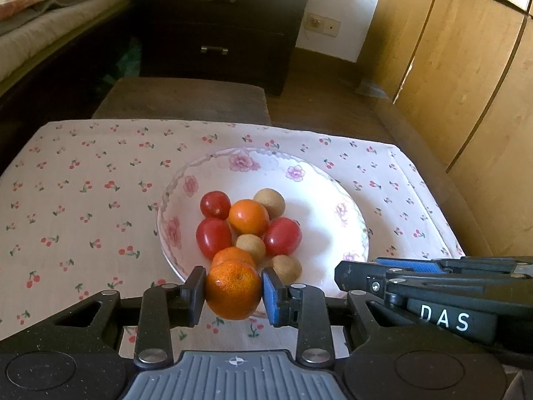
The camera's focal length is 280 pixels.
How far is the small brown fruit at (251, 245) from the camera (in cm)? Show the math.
Physical span ≈ 2.5 cm
Edge pixels: (240, 235), (264, 257)
Span in pixels = √((264 − 240)² + (257 − 235)²) = 33 px
Depth = focal length × physical span / span in pixels = 280 × 2.5 / 33 = 21.2 cm
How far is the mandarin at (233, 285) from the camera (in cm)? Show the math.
Physical span ≈ 3.1 cm
Edge pixels: (233, 261), (233, 320)
Span in pixels = 320 − 261 = 59 px
Depth = focal length × physical span / span in pixels = 280 × 3.1 / 59 = 14.7 cm
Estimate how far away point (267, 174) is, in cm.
29.6
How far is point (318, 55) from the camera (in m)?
1.191
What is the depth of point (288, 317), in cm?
10.1
